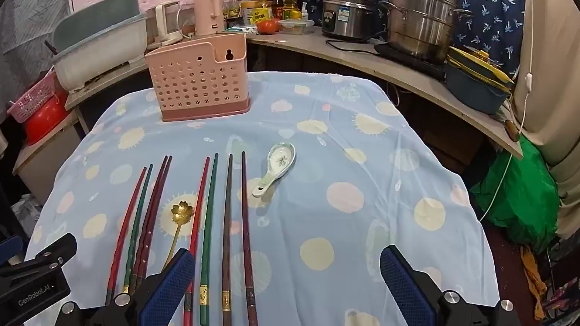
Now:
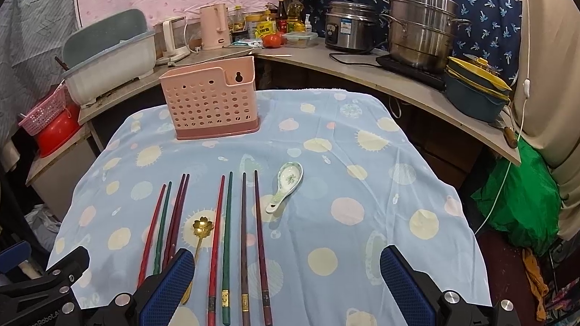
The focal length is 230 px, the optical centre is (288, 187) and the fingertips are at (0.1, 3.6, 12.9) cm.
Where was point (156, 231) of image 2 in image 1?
[132, 217]
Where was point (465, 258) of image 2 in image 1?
[473, 253]
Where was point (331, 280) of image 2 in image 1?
[327, 276]
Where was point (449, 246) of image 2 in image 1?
[457, 238]
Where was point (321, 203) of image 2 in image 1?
[315, 188]
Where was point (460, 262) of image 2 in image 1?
[469, 257]
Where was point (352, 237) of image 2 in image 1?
[351, 226]
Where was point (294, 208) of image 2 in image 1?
[285, 192]
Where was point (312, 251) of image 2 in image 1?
[305, 242]
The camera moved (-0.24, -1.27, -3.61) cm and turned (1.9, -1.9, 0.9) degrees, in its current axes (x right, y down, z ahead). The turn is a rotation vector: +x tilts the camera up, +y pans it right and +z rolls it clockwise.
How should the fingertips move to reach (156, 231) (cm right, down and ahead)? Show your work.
Same point in image 1: (132, 217)
Lens distortion: too large to triangulate
Depth by eye ~ 28.7 cm
Right of the camera ~ -19.1 cm
Down from the camera ~ 6.4 cm
Offset = (right, down, depth) - fingertips = (-19.1, 6.4, 28.7) - (0.1, 3.6, 12.9) = (-19.2, 2.8, 15.8) cm
Would closing now pinch that exact spot? no
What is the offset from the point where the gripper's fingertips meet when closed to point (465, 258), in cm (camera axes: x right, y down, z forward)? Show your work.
Same point in image 1: (473, 253)
Lens distortion: too large to triangulate
Depth by eye ~ 22.7 cm
Right of the camera ~ 23.5 cm
Down from the camera ~ 9.6 cm
Offset = (right, down, depth) - fingertips = (23.5, 9.6, 22.7) - (0.1, 3.6, 12.9) = (23.4, 6.0, 9.8) cm
Would closing now pinch that exact spot? no
